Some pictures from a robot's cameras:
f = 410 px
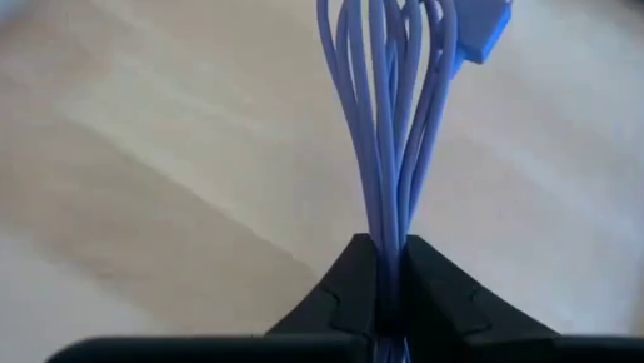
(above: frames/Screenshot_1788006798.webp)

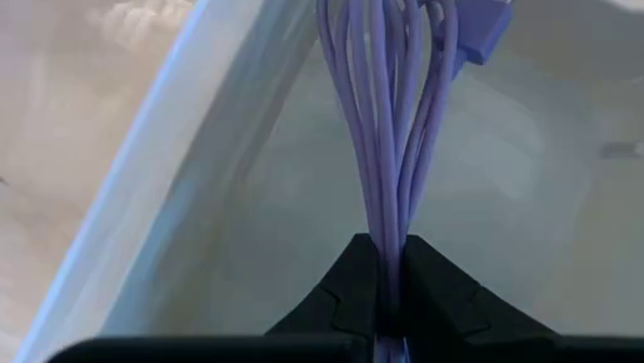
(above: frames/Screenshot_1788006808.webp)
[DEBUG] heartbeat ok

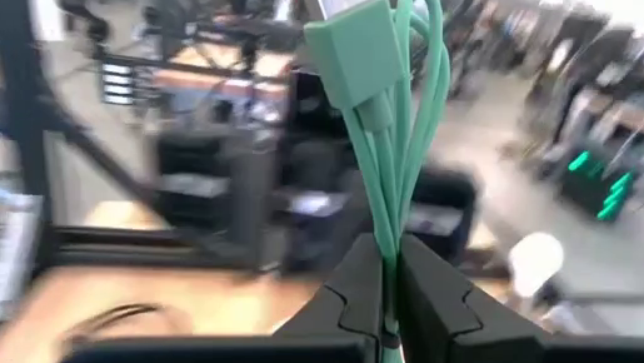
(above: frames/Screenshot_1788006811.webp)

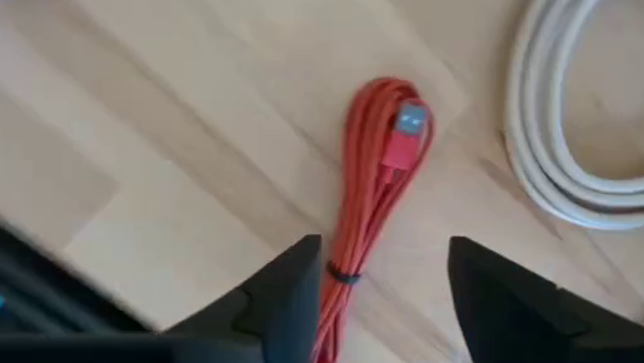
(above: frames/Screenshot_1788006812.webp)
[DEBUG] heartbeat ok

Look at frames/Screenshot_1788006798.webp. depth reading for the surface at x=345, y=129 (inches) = 7.7
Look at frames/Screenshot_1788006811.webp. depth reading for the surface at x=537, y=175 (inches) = 149.3
